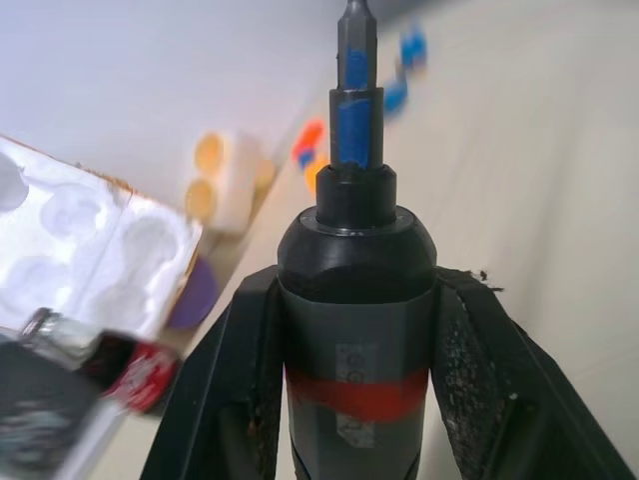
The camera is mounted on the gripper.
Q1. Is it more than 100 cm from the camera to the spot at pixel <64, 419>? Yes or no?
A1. No

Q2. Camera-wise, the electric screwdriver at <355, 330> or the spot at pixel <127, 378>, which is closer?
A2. electric screwdriver at <355, 330>

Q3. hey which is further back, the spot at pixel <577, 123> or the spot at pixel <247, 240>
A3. spot at pixel <247, 240>

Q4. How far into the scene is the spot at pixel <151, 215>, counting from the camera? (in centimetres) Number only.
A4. 44.6

